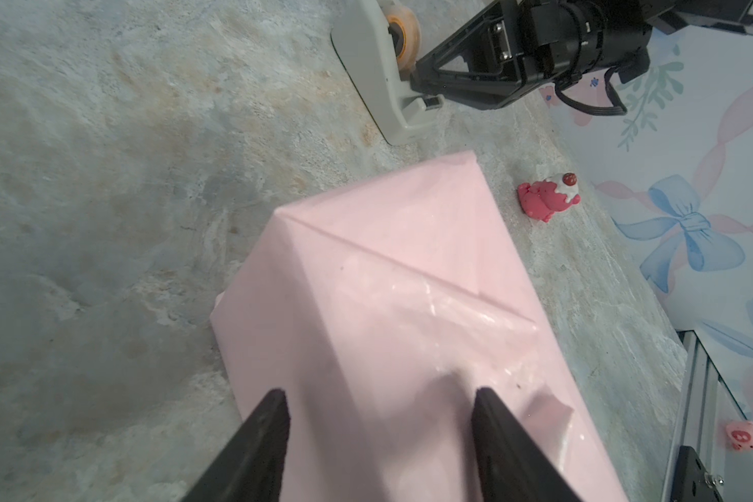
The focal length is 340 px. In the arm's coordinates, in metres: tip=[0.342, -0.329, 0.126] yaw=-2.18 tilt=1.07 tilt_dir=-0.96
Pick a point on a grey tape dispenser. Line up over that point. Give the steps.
Grey tape dispenser: pixel (374, 53)
Where the gripper would land: (384, 400)
Gap right in the picture ~ 0.038 m, ignoring height (the point only appears left of the landing spot because of the viewpoint)
Gap up in the picture ~ 0.236 m
Picture right, in the arm's axes = (cos(yaw), sin(yaw)) = (cos(-2.18), sin(-2.18)) = (-0.572, -0.820)
Picture up, in the arm's axes = (-sin(yaw), cos(yaw)) = (0.820, -0.572)
Move = gap right * picture right + gap up * picture up = 0.038 * (-0.572, -0.820) + 0.236 * (0.820, -0.572) = (0.172, -0.166) m
Target = tip + move = (0.342, -0.329) + (0.172, -0.166) = (0.514, -0.495) m
Distance to move = sqrt(0.172**2 + (-0.166)**2) = 0.239 m
Already lined up (within 0.02 m)? 0.239 >= 0.02, so no
